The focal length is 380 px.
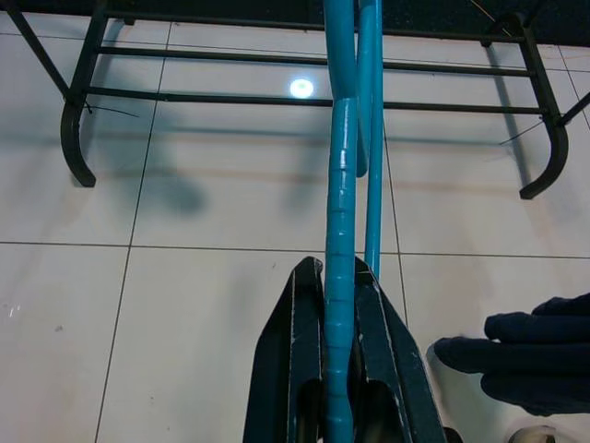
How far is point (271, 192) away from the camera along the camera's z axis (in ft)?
2.738

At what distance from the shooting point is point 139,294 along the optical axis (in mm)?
725

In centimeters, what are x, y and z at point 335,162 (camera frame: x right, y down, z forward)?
(0.8, -1.2, 7.8)

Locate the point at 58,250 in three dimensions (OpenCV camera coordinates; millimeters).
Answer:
(-485, 62, 745)

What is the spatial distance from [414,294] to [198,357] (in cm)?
44.8

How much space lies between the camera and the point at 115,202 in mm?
794

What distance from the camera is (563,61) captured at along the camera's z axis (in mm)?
1086

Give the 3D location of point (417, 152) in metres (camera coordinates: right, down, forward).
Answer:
(0.289, -0.164, 0.911)

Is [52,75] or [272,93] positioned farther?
[272,93]

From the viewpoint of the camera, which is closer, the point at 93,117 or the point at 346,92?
the point at 346,92

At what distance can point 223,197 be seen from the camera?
821mm

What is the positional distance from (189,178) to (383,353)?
0.812 metres

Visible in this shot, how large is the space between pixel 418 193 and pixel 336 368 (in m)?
0.846

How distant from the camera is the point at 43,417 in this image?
0.636 m

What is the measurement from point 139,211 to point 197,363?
0.337 m

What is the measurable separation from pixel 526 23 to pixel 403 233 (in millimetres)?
607

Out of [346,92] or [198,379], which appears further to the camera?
[198,379]

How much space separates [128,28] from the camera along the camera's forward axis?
988 mm

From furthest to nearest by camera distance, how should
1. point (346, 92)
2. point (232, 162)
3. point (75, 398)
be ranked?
point (232, 162) > point (75, 398) > point (346, 92)

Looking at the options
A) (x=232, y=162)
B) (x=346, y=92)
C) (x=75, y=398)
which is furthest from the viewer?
(x=232, y=162)

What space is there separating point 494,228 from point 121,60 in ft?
3.275

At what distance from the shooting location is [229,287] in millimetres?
745

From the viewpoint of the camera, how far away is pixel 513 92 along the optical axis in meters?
1.018
